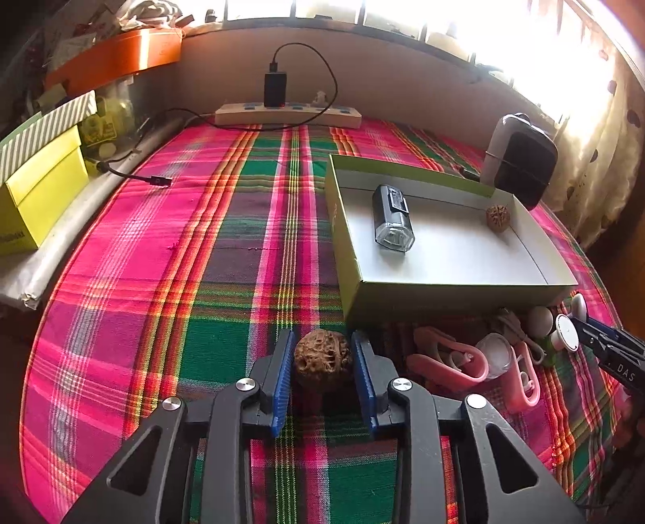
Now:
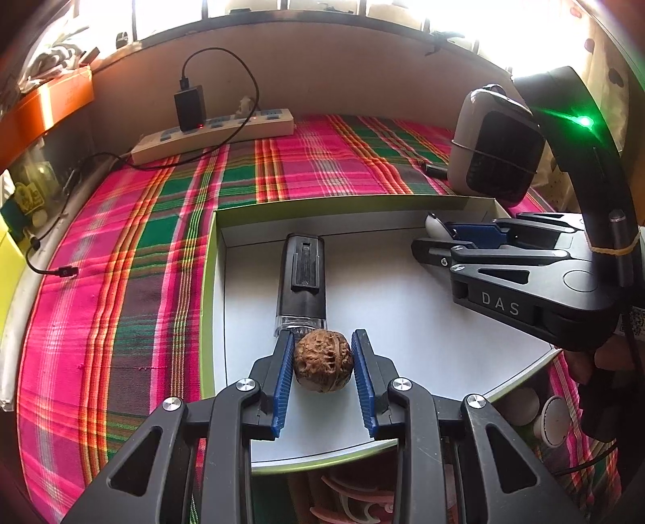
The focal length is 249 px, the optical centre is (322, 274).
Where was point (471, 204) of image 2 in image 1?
[497, 194]
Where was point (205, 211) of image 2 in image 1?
[302, 162]
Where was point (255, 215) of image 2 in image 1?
[357, 166]
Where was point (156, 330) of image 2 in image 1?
[267, 225]
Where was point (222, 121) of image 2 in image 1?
[301, 106]
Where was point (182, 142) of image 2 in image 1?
[265, 114]
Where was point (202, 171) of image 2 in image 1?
[289, 138]
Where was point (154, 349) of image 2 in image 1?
[265, 236]
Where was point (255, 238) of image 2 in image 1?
[351, 182]
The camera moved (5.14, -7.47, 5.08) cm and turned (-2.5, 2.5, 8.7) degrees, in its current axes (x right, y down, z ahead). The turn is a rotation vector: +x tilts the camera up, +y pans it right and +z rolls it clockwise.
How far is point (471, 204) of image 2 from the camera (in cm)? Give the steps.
Same point in image 1: (497, 194)
Lens distortion: too large to triangulate
Depth ~ 18.8 cm
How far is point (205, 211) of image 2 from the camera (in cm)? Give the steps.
Same point in image 1: (302, 162)
Lens distortion: too large to triangulate
Depth ~ 20.0 cm
